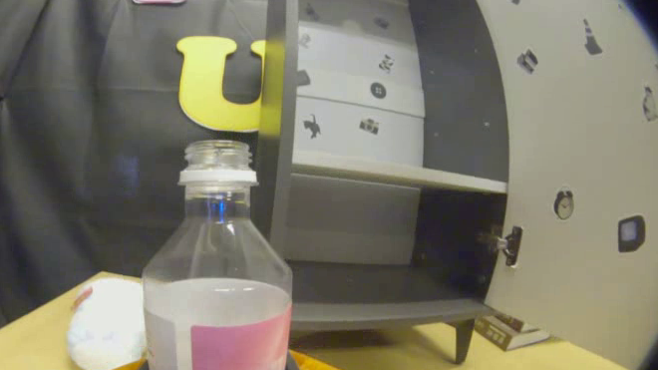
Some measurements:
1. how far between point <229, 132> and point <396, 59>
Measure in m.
0.487 m
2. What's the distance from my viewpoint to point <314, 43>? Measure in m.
0.697 m
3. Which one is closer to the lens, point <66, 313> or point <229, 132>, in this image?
point <66, 313>
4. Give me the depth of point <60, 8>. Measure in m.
0.620 m
